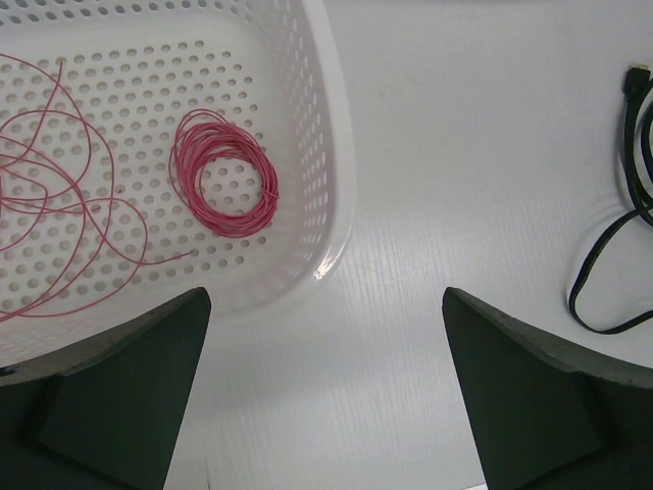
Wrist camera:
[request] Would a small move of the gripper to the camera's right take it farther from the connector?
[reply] No
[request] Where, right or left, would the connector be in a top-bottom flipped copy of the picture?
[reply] Right
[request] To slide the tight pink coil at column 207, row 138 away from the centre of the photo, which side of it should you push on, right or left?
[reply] Right
